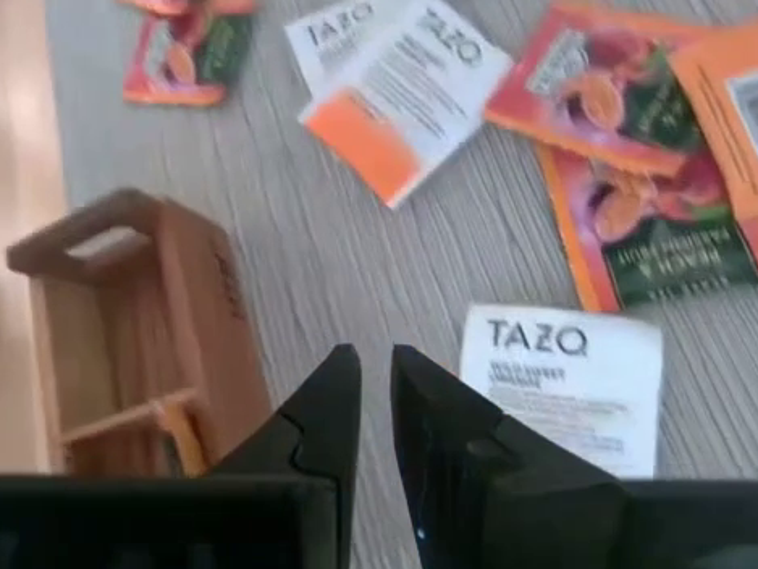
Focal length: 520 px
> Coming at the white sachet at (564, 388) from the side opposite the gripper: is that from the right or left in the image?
right
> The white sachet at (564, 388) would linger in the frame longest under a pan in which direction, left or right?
right
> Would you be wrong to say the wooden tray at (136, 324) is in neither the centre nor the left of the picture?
yes
